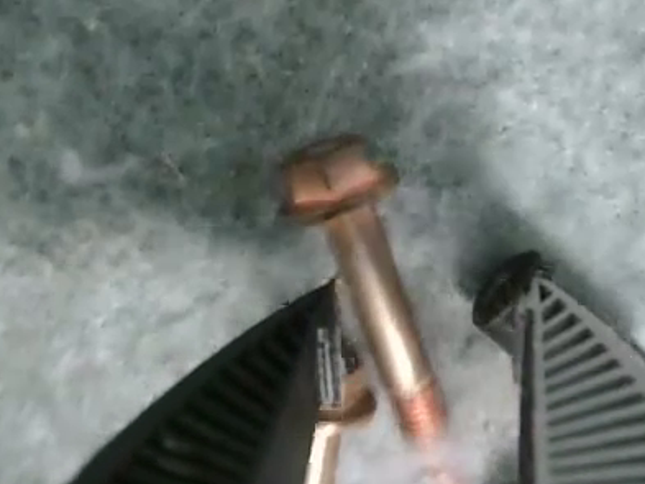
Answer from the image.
distance camera point (315, 148)
Answer in a sentence.
That's 12.0 centimetres.

depth from camera for point (498, 214)
Tell me briefly.
Estimated at 12.5 centimetres.

Say the depth of point (430, 94). Tell me briefly.
Maybe 12.0 centimetres.

Where along the depth axis is point (292, 345), counting from the camera? Tell me briefly.
Roughly 11.7 centimetres.

